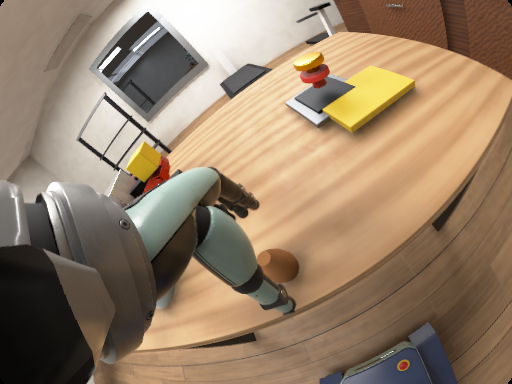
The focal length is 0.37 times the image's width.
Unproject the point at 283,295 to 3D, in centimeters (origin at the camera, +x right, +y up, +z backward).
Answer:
(1.9, -7.3, -12.0)

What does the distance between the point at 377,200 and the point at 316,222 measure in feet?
0.27

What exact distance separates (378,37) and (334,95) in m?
0.41

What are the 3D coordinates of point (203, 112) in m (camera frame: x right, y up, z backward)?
(-1.082, 1.639, -3.598)

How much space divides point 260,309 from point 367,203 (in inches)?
7.32

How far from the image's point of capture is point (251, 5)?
7.780ft

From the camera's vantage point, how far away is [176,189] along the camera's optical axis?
0.279ft

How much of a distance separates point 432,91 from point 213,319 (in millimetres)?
532

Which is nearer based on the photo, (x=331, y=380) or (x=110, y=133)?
(x=331, y=380)

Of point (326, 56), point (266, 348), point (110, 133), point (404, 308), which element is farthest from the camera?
point (110, 133)

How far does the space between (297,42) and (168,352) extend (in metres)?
5.17

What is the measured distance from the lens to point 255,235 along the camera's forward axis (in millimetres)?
276

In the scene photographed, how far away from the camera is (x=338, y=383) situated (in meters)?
0.44

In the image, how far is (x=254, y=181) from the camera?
340 mm

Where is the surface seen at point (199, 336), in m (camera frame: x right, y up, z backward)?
(-0.087, -0.222, -0.226)

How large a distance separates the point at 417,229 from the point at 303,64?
0.991ft

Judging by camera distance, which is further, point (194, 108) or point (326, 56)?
point (194, 108)

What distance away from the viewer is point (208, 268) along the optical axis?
91 millimetres

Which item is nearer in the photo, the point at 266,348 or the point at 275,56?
the point at 266,348

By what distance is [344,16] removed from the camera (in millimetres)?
1681

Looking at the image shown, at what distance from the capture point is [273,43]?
3.02 m

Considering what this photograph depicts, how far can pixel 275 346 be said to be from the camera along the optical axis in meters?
0.78

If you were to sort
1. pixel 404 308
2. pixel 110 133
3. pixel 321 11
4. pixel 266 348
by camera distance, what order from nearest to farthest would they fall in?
pixel 404 308, pixel 266 348, pixel 321 11, pixel 110 133
